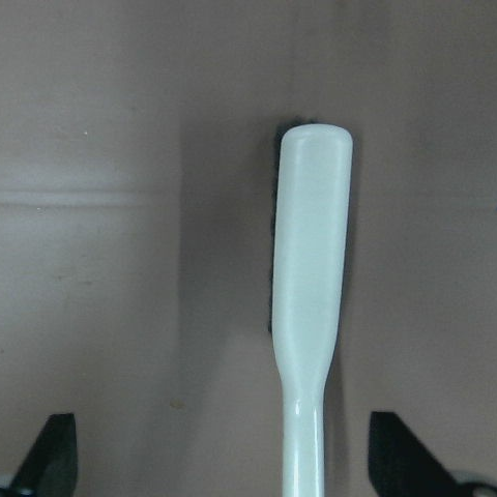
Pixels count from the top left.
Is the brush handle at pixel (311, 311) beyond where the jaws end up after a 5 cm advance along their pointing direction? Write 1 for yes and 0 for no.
1
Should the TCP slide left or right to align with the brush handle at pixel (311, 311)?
Right
